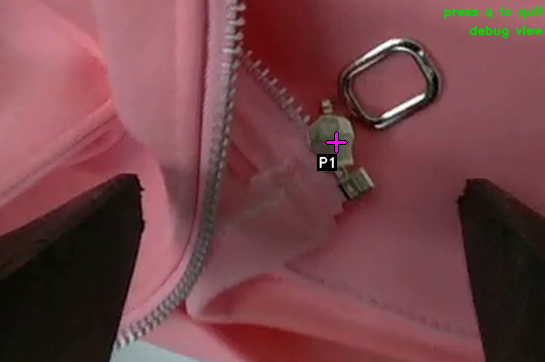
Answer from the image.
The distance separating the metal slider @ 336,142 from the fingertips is 1.4 centimeters.
